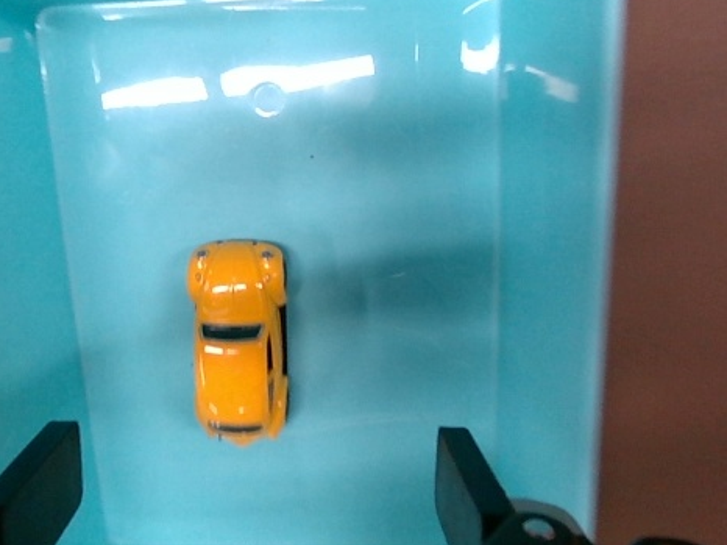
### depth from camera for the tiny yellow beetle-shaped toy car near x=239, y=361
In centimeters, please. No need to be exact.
28 cm

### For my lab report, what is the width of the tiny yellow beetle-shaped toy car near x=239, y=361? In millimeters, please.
45 mm

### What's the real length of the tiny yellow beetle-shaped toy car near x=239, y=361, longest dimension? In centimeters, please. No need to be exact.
10 cm

